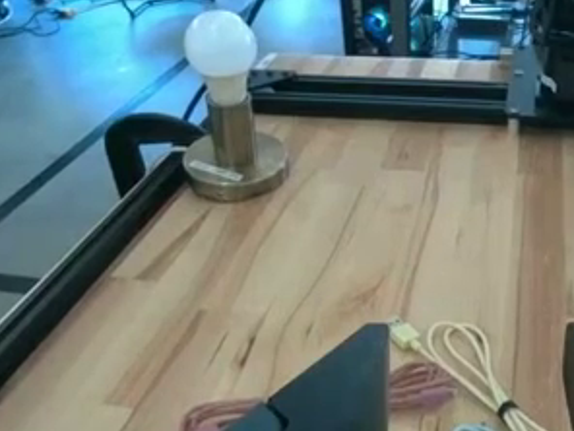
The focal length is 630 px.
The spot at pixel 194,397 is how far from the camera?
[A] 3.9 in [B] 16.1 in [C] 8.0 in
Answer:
[B]
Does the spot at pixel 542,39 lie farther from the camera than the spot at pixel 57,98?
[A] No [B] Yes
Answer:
[A]
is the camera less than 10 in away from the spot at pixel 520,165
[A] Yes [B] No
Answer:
[B]
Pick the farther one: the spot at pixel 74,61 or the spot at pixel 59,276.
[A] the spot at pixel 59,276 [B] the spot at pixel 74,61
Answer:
[B]
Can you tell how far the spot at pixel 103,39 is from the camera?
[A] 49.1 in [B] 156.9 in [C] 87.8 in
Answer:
[B]
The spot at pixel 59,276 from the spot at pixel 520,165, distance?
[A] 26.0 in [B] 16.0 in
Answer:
[B]
